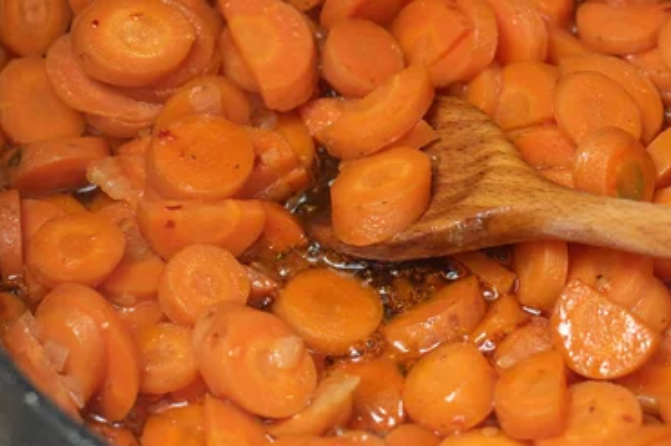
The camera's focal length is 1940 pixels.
1. Please tell me how long the sliced carrot at (200, 225) is. (in metres)
0.033 m
